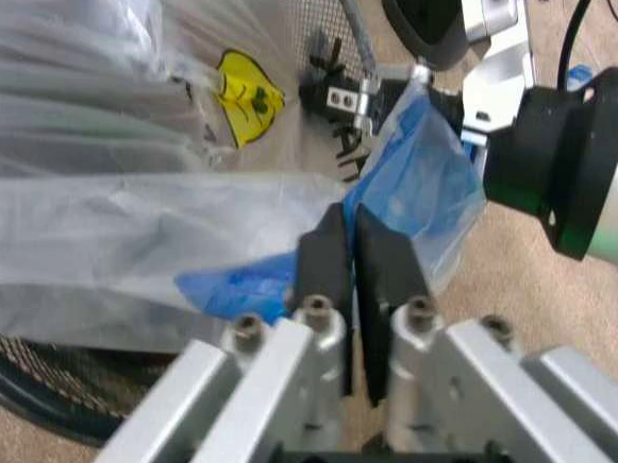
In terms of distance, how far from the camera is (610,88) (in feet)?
0.48

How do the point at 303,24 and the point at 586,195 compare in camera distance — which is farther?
the point at 303,24

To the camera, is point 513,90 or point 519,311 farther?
point 519,311

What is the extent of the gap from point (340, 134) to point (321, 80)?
3.3cm

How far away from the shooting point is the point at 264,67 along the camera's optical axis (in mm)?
249

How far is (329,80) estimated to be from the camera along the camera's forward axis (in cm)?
25.2

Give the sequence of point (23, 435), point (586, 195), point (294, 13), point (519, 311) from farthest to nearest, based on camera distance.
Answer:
point (519, 311) → point (23, 435) → point (294, 13) → point (586, 195)

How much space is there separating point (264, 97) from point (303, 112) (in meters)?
0.03

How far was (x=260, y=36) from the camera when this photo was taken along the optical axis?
0.793 ft

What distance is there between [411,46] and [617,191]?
737 mm

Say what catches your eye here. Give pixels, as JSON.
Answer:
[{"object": "garbage bag", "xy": [139, 235]}]

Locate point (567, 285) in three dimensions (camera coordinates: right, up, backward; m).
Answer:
(0.565, -0.088, -0.732)

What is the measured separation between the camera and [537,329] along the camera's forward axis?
0.67 m

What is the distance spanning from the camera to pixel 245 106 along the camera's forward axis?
245 mm

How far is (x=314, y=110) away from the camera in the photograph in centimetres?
26.2

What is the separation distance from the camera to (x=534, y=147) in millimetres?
165

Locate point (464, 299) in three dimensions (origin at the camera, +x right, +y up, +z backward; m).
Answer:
(0.292, -0.097, -0.639)
